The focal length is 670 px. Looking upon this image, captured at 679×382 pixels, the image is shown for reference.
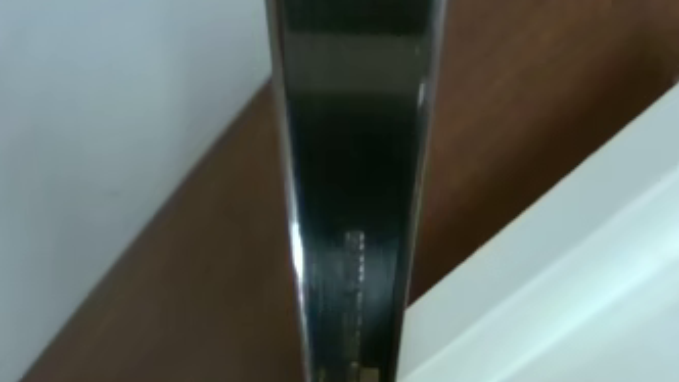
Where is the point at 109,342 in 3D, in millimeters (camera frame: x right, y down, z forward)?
(-142, 94, 407)

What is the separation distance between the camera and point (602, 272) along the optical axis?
223mm

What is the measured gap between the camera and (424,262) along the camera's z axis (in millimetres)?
280

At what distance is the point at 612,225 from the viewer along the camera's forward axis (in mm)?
188

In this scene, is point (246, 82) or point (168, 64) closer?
point (168, 64)

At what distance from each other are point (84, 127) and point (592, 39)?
0.747 feet

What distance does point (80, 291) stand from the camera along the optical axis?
42.3 centimetres

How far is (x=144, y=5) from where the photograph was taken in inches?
11.08

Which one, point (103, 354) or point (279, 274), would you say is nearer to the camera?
point (279, 274)

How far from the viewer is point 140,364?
38.6 centimetres

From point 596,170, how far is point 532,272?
0.117 feet

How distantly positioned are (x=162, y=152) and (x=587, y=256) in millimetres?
236

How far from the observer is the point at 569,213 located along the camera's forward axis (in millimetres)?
194

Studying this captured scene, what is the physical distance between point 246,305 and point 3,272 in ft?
0.484

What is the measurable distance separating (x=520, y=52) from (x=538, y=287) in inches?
4.14

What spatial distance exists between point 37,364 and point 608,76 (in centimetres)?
40.8

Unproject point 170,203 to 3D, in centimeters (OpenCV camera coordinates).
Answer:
(-9.8, 0.7, 38.5)

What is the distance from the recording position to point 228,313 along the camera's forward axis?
1.136 ft

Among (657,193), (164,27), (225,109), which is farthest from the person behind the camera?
(225,109)

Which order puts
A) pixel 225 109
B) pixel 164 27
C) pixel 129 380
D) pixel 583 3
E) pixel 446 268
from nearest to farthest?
pixel 583 3 → pixel 446 268 → pixel 164 27 → pixel 225 109 → pixel 129 380

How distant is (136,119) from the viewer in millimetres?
330

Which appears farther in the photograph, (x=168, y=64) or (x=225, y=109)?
(x=225, y=109)

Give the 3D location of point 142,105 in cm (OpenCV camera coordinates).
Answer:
(-9.6, -4.1, 32.4)
